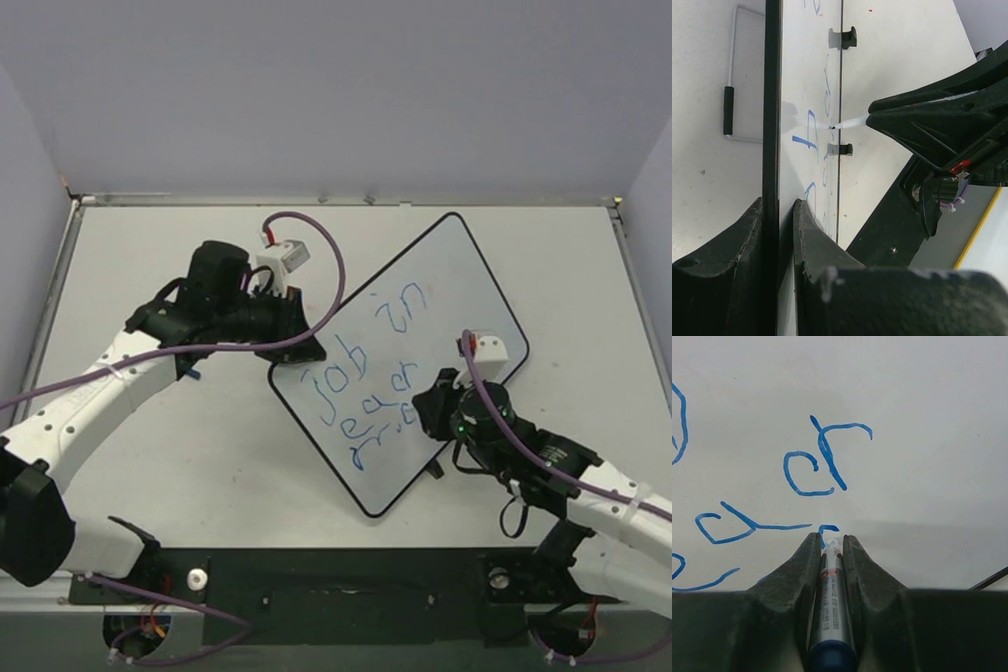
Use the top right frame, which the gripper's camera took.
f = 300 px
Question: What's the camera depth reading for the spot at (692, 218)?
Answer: Relative to the camera, the spot at (692, 218) sits at a depth of 29 cm.

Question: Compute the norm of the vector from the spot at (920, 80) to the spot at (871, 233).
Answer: The estimated distance from the spot at (871, 233) to the spot at (920, 80) is 28 cm.

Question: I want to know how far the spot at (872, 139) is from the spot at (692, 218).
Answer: As the crow flies, the spot at (872, 139) to the spot at (692, 218) is 29 cm.

